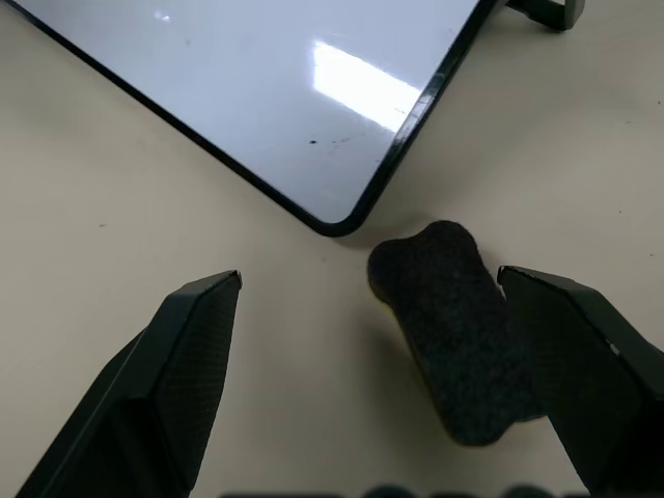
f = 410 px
> Where along the depth axis is pixel [469, 176], counting from the camera in centimeters?
16.1 cm.
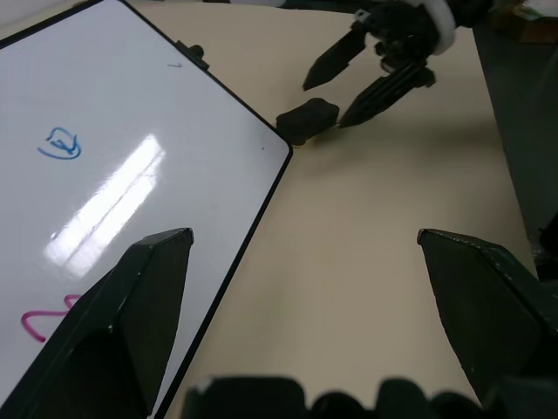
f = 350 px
> Where along the depth axis is pixel [494, 370], counting from the camera in centimeters?
6.9 cm.
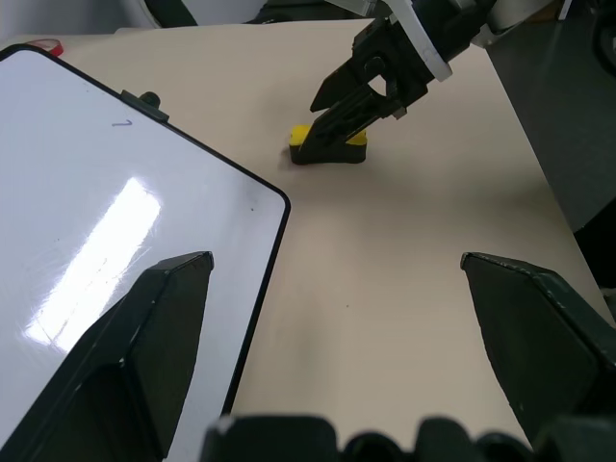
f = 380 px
> Where along the depth axis is pixel [246, 172], counting from the camera in centimeters?
28.0 cm.
